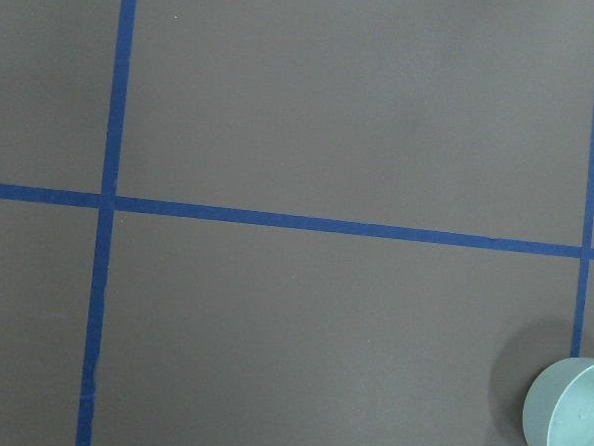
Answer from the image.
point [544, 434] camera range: 35.8 centimeters
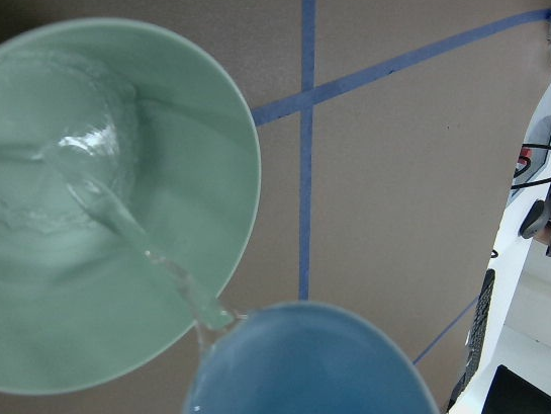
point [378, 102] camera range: 31.0 centimeters
